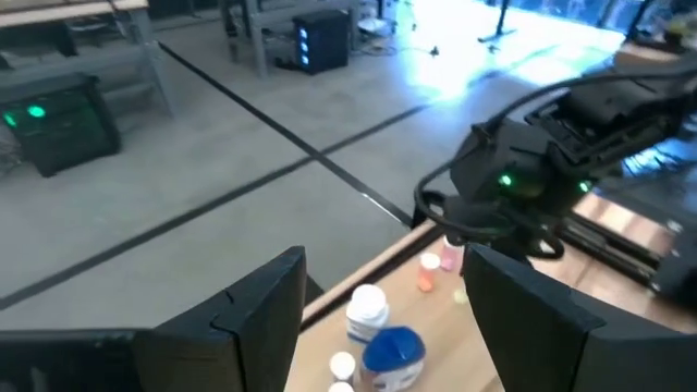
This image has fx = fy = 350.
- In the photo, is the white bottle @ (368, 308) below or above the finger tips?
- below
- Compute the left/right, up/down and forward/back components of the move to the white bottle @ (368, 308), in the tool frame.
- 0.8 cm right, 20.4 cm down and 24.5 cm forward
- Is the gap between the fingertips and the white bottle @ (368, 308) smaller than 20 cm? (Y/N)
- N
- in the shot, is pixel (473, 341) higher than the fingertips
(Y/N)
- N
